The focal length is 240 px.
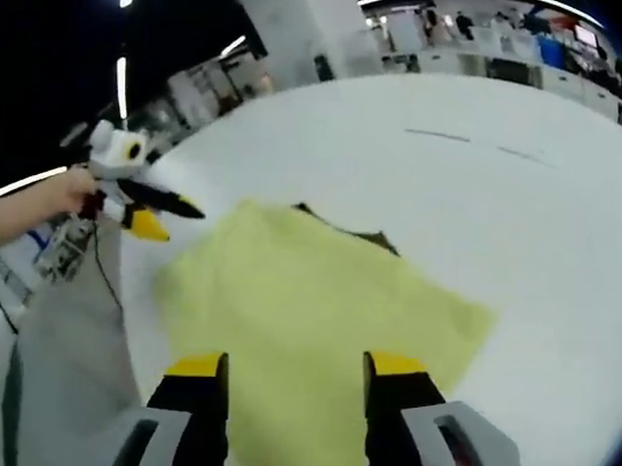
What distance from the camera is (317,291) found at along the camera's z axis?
20.7 cm

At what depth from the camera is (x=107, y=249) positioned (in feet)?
1.781

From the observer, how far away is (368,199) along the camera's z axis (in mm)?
289

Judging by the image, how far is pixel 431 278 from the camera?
0.183 m

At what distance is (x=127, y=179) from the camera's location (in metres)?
0.262

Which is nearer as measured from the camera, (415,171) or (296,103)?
(415,171)

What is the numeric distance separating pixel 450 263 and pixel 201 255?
29.9 centimetres

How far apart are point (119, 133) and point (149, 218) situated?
136 mm

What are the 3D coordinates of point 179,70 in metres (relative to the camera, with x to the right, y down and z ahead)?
(-2.734, -3.597, 3.811)

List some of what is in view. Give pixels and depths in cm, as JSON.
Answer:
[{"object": "garment", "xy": [311, 306], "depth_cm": 19.7}]

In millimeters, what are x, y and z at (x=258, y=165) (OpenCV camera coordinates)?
(-112, -148, 506)

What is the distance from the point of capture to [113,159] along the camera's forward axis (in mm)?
224

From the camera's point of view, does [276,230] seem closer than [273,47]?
Yes

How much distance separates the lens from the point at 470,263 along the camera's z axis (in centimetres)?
17.8

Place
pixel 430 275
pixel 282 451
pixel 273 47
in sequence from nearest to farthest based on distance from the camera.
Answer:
pixel 282 451
pixel 430 275
pixel 273 47

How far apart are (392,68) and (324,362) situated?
125.58 inches

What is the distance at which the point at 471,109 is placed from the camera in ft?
1.309

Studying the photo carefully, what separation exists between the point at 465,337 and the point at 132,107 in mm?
6232
